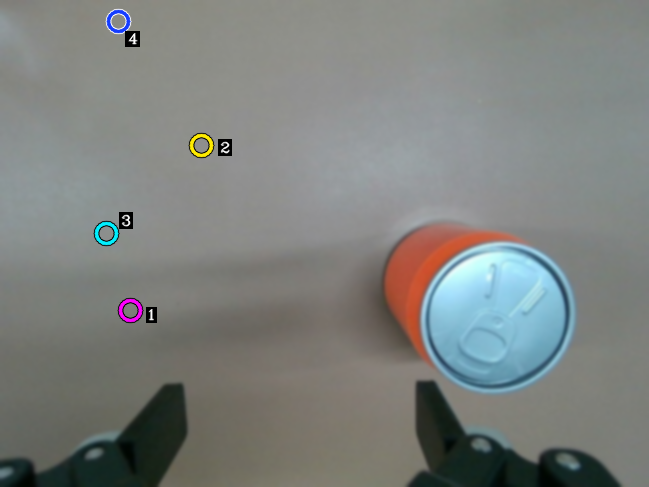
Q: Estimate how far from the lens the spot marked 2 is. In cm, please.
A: 59.1
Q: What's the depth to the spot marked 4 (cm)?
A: 57.0
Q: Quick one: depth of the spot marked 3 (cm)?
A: 60.6
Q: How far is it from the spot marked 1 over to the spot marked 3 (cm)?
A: 12.6
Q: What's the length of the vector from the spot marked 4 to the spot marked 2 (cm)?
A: 21.3
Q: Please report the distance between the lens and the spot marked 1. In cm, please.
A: 62.0
